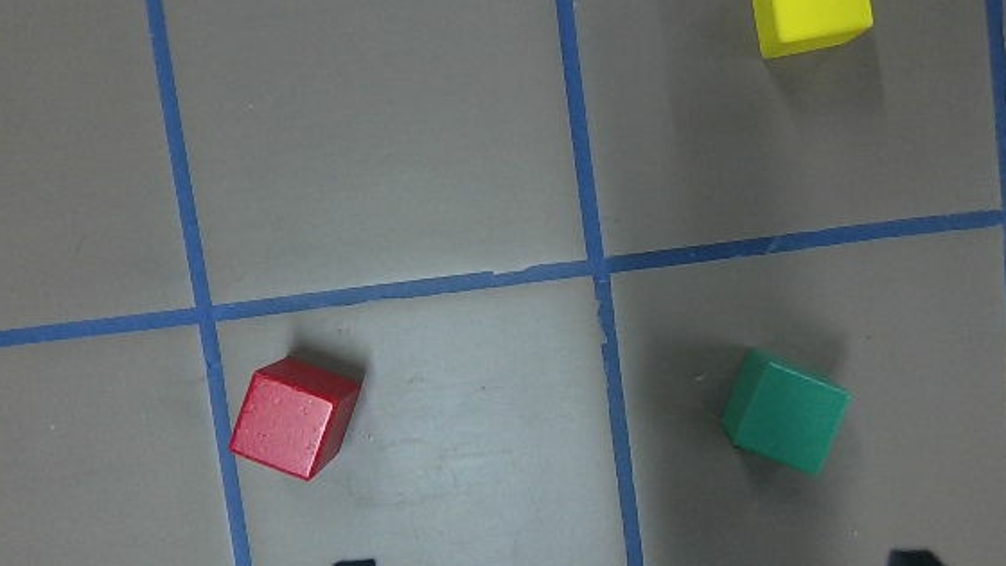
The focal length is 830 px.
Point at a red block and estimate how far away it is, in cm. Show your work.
Pixel: (291, 424)
Edges: (275, 468), (313, 366)
Size in the image = √((313 − 275)² + (468 − 366)²) = 109 px
True size ≈ 6.2 cm
Depth = focal length × true size / size in the image = 830 × 6.2 / 109 = 47.2 cm
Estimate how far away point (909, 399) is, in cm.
49.0
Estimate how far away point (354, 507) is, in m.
0.505
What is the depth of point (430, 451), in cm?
50.1
